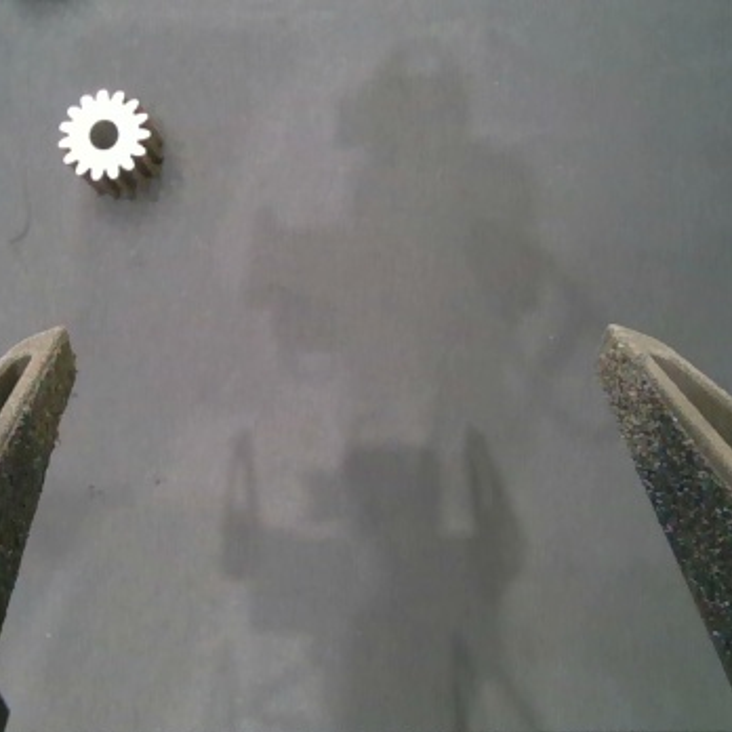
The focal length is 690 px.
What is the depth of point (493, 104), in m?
0.314
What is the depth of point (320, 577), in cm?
30.8
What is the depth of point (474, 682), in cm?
29.8
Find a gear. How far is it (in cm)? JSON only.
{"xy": [110, 144], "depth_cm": 31.9}
